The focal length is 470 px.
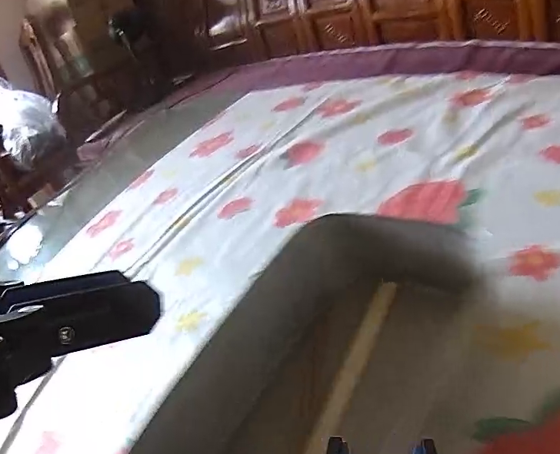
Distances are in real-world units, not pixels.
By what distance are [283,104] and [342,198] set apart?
33.3cm

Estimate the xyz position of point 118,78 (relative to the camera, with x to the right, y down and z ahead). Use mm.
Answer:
(-639, -597, 1723)

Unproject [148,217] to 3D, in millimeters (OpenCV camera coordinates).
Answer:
(-152, -16, 537)

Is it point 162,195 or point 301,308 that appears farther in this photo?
point 162,195

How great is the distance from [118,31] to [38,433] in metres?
1.636

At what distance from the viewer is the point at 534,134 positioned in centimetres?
39.6

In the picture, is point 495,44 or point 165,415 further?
point 495,44

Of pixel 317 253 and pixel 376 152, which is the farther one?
pixel 376 152

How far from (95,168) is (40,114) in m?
1.115

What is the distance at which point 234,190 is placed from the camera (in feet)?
1.648

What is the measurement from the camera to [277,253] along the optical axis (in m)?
0.273

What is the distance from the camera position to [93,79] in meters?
1.661

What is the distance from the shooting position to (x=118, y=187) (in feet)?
2.266

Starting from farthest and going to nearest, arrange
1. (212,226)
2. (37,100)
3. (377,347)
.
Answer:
1. (37,100)
2. (212,226)
3. (377,347)

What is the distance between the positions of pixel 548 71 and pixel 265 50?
40.06 inches

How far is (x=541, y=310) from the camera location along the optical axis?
0.235m

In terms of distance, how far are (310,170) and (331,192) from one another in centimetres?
6.0

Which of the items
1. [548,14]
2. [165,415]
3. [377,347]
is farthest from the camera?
[548,14]

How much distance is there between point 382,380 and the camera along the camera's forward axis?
0.237 m

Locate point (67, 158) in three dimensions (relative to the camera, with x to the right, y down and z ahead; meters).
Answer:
(-0.828, -0.300, 1.707)

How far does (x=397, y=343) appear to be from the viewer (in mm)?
253

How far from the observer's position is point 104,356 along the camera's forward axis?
14.16 inches

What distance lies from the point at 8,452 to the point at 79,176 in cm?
62.8
